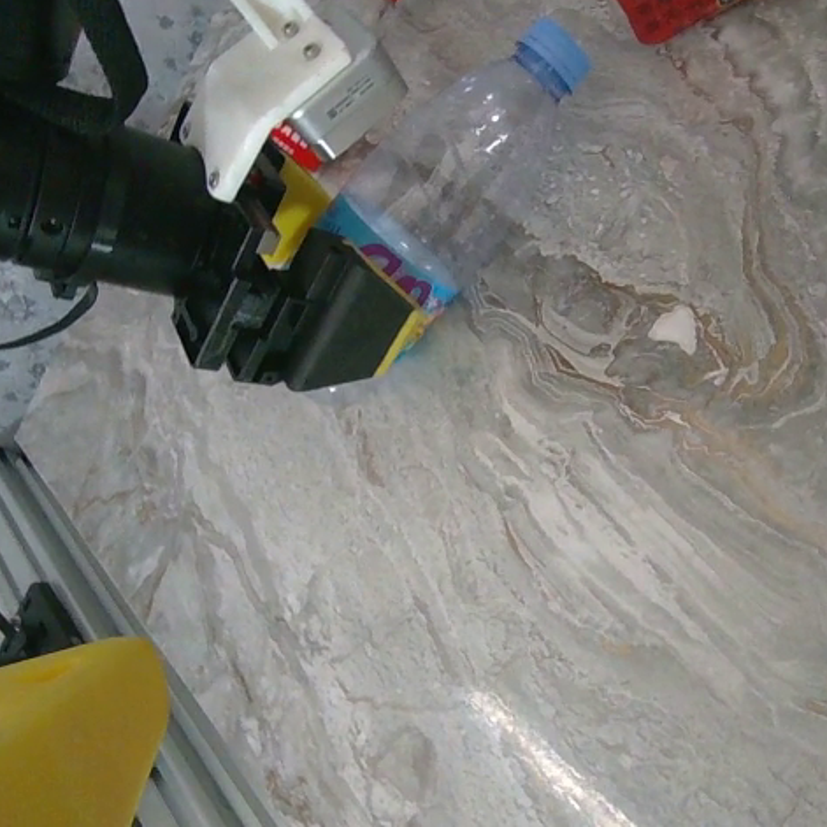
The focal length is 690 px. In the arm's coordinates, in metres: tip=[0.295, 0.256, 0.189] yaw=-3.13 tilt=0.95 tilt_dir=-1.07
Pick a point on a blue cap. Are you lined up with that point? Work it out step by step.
Blue cap: pixel (546, 37)
Spot straight below the gripper: (780, 657)
Error right in the picture ≈ -0.040 m
Error up in the picture ≈ 0.240 m
Picture right, in the arm's axes = (cos(yaw), sin(yaw)) = (cos(-3.13), sin(-3.13)) = (-1.000, -0.012)
Picture up, in the arm's axes = (-sin(yaw), cos(yaw)) = (0.012, -1.000)
Move = error right × picture right + error up × picture up = -0.040 × (-1.000, -0.012) + 0.240 × (0.012, -1.000) = (0.043, -0.240) m
Goal = tip + move = (0.295, 0.256) + (0.043, -0.240) = (0.338, 0.016) m
Length of the move = √(0.043² + (-0.240)²) = 0.244 m
Lined up (within 0.02 m)? 0.244 ≥ 0.02, so no
